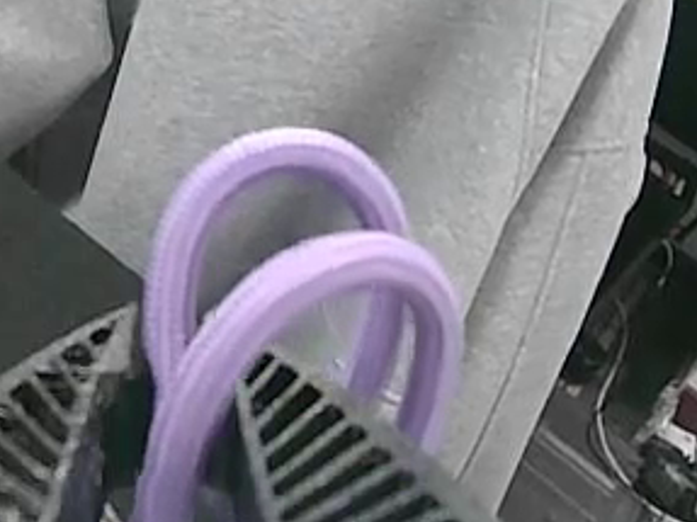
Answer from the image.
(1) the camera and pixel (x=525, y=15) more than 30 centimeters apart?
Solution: Yes.
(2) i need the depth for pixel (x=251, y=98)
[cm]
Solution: 72.2
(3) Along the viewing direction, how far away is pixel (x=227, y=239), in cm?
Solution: 79.5
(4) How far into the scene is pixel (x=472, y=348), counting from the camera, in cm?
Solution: 78.1
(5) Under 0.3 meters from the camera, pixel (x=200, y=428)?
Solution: Yes.
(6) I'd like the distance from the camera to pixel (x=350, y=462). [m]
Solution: 0.110
